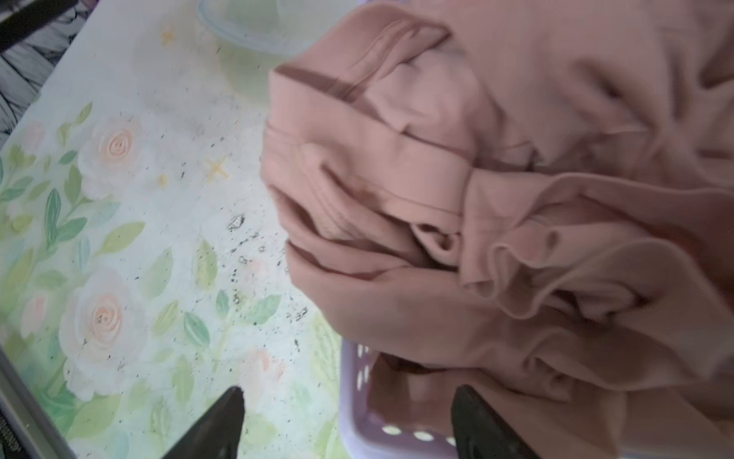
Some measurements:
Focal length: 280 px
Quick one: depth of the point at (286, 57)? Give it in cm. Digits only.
28.5
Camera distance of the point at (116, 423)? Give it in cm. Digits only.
23.0
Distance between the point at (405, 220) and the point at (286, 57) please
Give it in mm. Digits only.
247
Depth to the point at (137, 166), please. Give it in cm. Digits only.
29.0
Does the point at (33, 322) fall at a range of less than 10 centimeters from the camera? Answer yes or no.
no
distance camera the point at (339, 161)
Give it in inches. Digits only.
4.2
